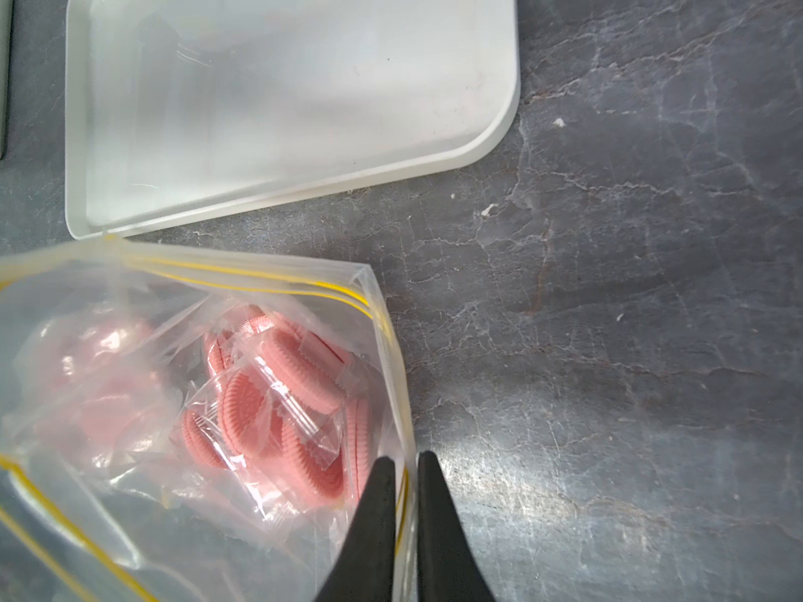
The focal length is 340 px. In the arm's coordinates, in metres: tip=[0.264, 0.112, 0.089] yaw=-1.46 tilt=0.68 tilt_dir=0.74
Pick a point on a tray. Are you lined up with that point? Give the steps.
Tray: pixel (292, 104)
Spot straight below the gripper: (472, 410)
Offset right in the image: about -0.114 m
Offset up in the image: about 0.172 m
Image right, in the arm's axes = (cos(yaw), sin(yaw)) = (cos(-1.46), sin(-1.46)) = (0.111, -0.994)
Image up, in the arm's axes = (-sin(yaw), cos(yaw)) = (0.994, 0.111)
Move = offset right * image right + offset up * image up = -0.114 * (0.111, -0.994) + 0.172 * (0.994, 0.111) = (0.158, 0.132) m
New position = tip + move = (0.264, 0.112) + (0.158, 0.132) = (0.422, 0.244) m
Distance to move = sqrt(0.158^2 + 0.132^2) = 0.206 m
Lined up (within 0.02 m)? 0.206 >= 0.02, so no
